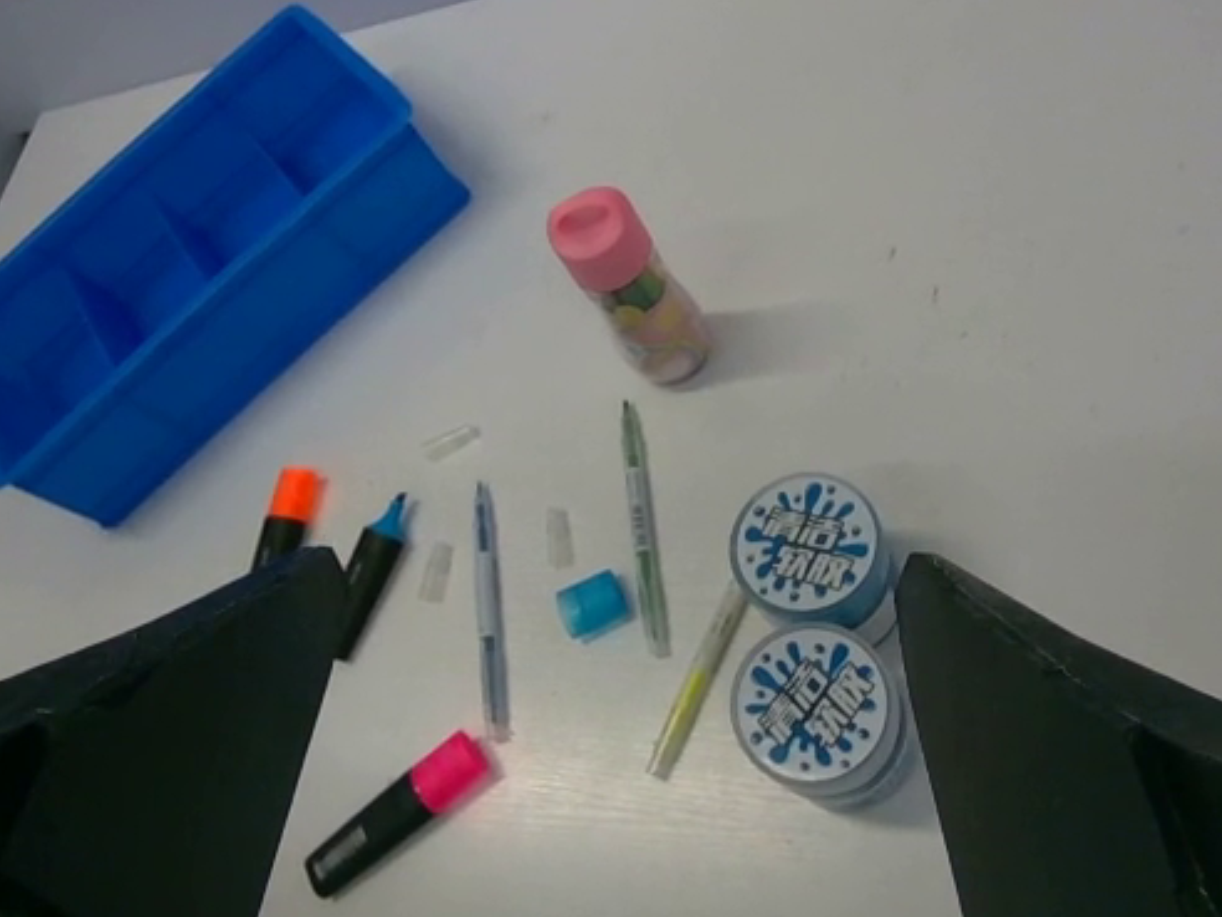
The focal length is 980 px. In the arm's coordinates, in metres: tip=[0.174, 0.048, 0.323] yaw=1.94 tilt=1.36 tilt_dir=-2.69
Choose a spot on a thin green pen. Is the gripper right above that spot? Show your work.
Thin green pen: at (644, 540)
Going straight down, the gripper lands at: (912, 812)
Error right in the picture ≈ -0.117 m
Error up in the picture ≈ 0.135 m
Picture right, in the arm's axes = (cos(yaw), sin(yaw)) = (cos(1.94), sin(1.94)) = (-0.361, 0.933)
Picture up, in the arm's axes = (-sin(yaw), cos(yaw)) = (-0.933, -0.361)
Move = error right × picture right + error up × picture up = -0.117 × (-0.361, 0.933) + 0.135 × (-0.933, -0.361) = (-0.084, -0.158) m
New position = tip + move = (0.174, 0.048) + (-0.084, -0.158) = (0.090, -0.110) m
Distance to move = √((-0.084)² + (-0.158)²) = 0.179 m
Lined up (within 0.02 m)? 0.179 ≥ 0.02, so no
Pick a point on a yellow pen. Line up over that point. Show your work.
Yellow pen: at (721, 629)
Going straight down, the gripper lands at: (912, 812)
Error right in the picture ≈ -0.078 m
Error up in the picture ≈ 0.085 m
Picture right, in the arm's axes = (cos(yaw), sin(yaw)) = (cos(1.94), sin(1.94)) = (-0.361, 0.933)
Picture up, in the arm's axes = (-sin(yaw), cos(yaw)) = (-0.933, -0.361)
Move = error right × picture right + error up × picture up = -0.078 × (-0.361, 0.933) + 0.085 × (-0.933, -0.361) = (-0.051, -0.103) m
New position = tip + move = (0.174, 0.048) + (-0.051, -0.103) = (0.123, -0.055) m
Distance to move = √((-0.051)² + (-0.103)²) = 0.115 m
Lined up already (within 0.02 m)? 0.115 ≥ 0.02, so no
